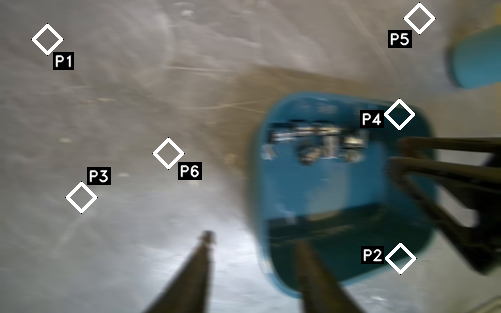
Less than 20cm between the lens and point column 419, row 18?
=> Nope.
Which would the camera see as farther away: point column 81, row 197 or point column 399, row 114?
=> Point column 399, row 114.
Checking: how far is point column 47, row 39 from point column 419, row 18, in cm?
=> Roughly 54.4cm.
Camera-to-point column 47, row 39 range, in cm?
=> Roughly 14.1cm.
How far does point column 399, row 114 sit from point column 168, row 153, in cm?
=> Roughly 27.4cm.
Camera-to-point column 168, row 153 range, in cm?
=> Roughly 17.0cm.
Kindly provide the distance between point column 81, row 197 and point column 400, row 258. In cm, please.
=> Roughly 31.9cm.
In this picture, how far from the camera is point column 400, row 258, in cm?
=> Roughly 19.3cm.
